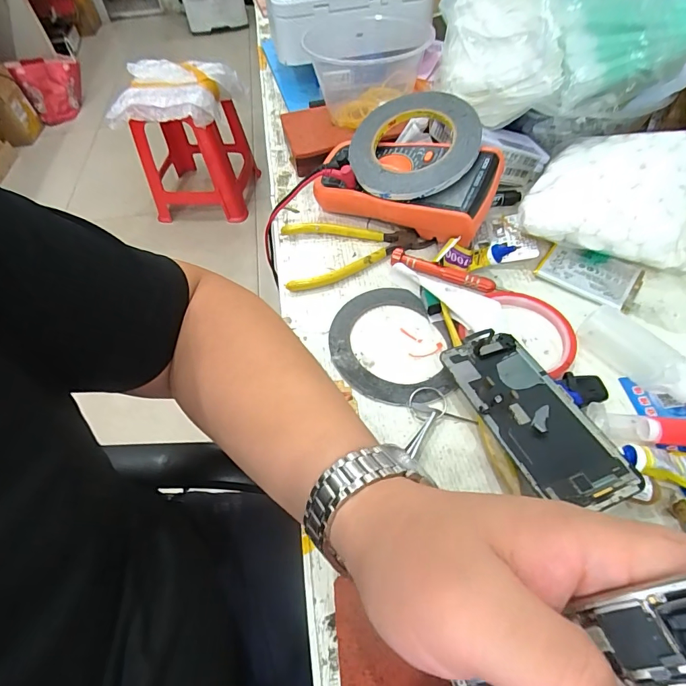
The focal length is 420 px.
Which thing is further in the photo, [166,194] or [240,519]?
[166,194]

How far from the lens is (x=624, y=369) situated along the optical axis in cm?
32.3

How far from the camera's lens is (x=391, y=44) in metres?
0.60

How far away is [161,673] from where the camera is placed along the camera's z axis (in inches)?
9.89

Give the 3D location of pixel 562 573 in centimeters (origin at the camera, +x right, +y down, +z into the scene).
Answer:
(6.9, 7.3, 13.2)

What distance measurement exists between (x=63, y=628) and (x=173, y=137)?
6.552 ft

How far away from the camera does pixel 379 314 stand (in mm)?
375

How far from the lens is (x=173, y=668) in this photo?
0.26 meters

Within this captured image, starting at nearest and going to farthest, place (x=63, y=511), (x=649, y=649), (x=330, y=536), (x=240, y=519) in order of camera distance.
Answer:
(x=649, y=649) < (x=330, y=536) < (x=63, y=511) < (x=240, y=519)

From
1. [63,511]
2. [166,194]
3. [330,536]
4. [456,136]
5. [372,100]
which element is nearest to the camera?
[330,536]

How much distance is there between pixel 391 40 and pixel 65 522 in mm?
674

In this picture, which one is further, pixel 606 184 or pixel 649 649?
pixel 606 184

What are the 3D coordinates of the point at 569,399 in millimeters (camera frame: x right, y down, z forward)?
(161, 40, 298)

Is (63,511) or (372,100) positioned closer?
(63,511)

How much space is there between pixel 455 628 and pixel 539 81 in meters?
0.45

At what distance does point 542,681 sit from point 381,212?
378 millimetres

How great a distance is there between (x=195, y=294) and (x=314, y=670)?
0.830ft

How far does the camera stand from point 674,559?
0.411ft

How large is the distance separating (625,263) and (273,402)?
349 mm

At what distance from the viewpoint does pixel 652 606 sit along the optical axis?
0.12 m

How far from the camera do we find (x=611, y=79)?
391mm

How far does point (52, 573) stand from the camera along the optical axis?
19.9cm

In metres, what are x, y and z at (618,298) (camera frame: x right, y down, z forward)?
(0.239, -0.039, 0.362)
